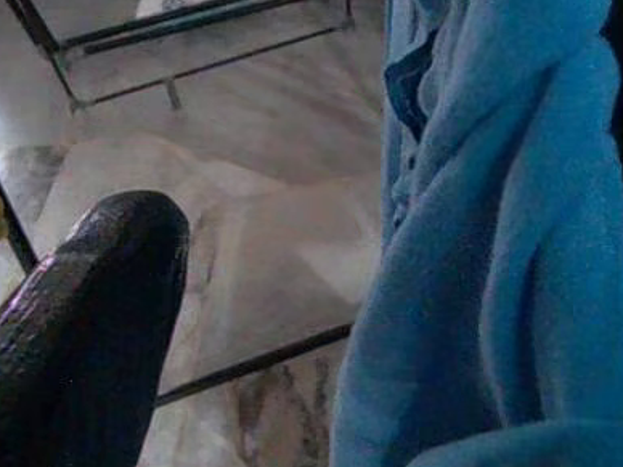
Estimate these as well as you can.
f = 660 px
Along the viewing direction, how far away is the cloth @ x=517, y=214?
6.1 cm
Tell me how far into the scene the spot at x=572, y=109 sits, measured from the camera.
5.9 cm
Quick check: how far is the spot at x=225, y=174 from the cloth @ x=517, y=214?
98.7 cm
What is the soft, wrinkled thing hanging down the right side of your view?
A draped piece of fabric
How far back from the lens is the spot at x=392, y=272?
7.9 cm
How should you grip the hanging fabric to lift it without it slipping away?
Pinch a thick fold firmly between your fingers and lift slowly so it doesn't slip or snag.
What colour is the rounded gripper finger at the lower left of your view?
The gripper finger is black.
